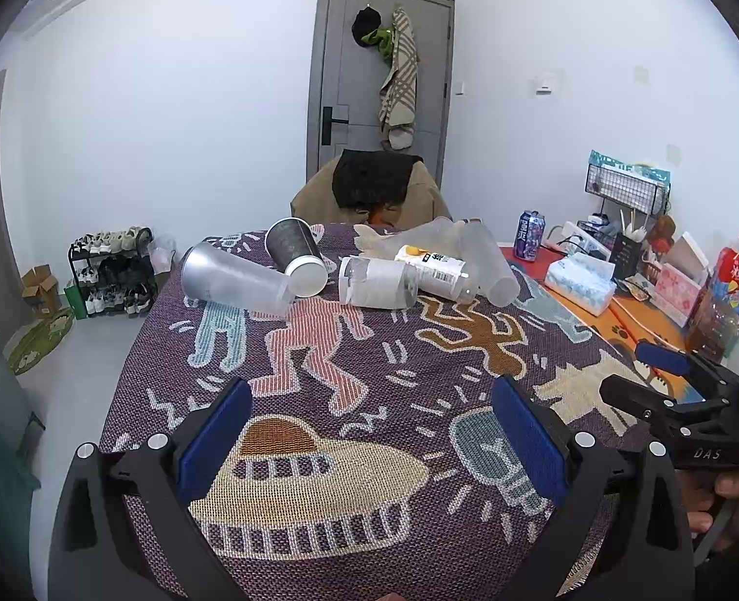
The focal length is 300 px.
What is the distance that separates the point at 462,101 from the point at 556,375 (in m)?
1.782

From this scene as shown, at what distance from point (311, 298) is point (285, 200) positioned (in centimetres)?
146.4

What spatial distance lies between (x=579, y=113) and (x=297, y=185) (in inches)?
60.85

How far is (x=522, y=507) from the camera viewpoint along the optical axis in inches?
7.14

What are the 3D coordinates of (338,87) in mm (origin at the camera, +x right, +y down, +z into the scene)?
(-184, -1234, 1419)

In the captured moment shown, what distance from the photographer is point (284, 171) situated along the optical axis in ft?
5.284

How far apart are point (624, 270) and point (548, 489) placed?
855 mm

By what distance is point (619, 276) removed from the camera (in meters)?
0.612

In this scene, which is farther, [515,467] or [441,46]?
[441,46]

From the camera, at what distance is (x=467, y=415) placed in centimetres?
27.1

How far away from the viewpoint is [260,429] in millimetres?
242

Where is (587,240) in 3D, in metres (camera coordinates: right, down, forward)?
(0.644, -0.174, 0.701)

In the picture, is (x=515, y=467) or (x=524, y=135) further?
(x=524, y=135)

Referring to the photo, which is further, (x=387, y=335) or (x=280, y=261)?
(x=280, y=261)

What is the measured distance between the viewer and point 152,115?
1.141 meters

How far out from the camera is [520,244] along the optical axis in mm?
640

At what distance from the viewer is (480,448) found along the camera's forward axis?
0.238 metres

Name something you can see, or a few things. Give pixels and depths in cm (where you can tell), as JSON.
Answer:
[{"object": "clear jar", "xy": [378, 289]}, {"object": "tall frosted cup", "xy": [491, 270], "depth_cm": 46.1}, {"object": "labelled bottle", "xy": [437, 272], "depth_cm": 43.3}, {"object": "shoe rack", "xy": [110, 270]}, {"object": "patterned tablecloth", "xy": [351, 370], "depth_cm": 32.0}, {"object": "dark grey cup", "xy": [294, 255], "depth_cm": 42.3}]
